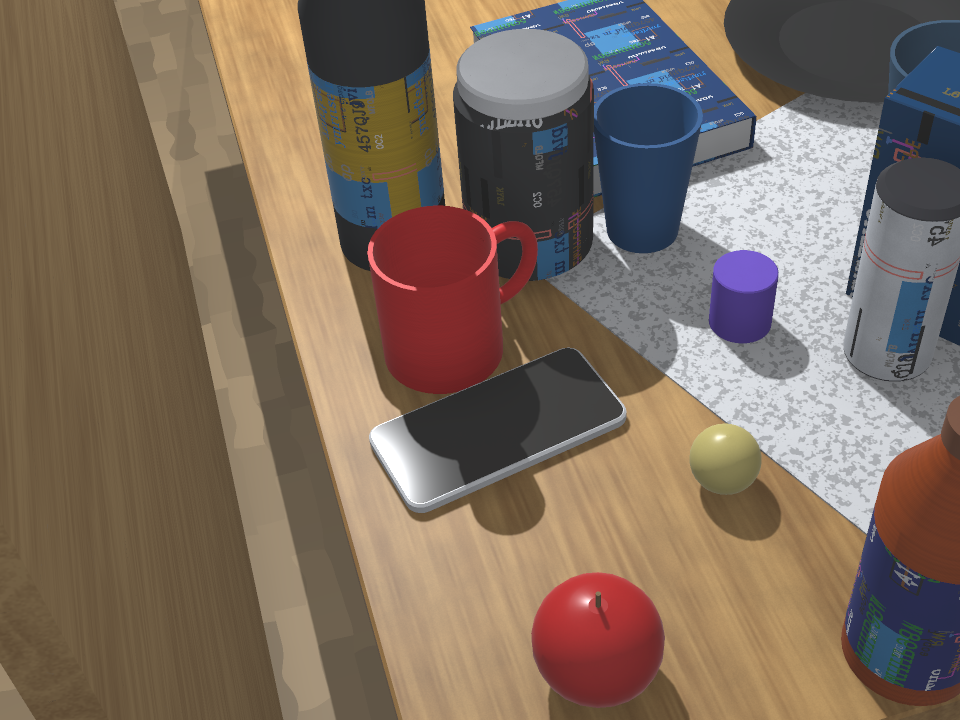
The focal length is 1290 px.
Q: How much distance lies between the cylinder at (x=743, y=296) and the jar at (x=528, y=144), point to point? In m, please.
A: 0.159 metres
Q: I'd like to know which is nearer the camera: point (x=80, y=57) or the can at (x=905, y=270).
A: The can at (x=905, y=270)
Q: camera to point (x=560, y=377) distance pls
In m, please.
A: 0.790 metres
